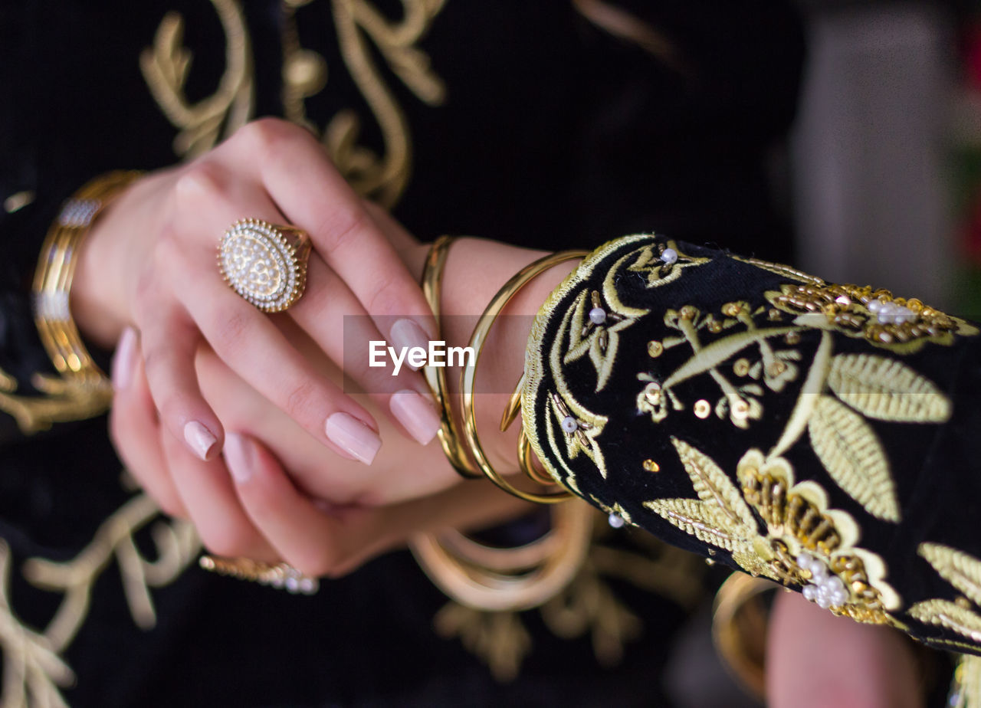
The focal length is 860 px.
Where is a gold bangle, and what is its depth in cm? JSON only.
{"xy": [511, 408], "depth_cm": 18.7}
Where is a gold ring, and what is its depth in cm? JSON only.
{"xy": [262, 574], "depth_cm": 24.3}
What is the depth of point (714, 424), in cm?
15.5
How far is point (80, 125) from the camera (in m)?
0.28
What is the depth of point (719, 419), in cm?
15.4
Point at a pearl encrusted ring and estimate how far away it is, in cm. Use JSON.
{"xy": [265, 263], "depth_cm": 19.7}
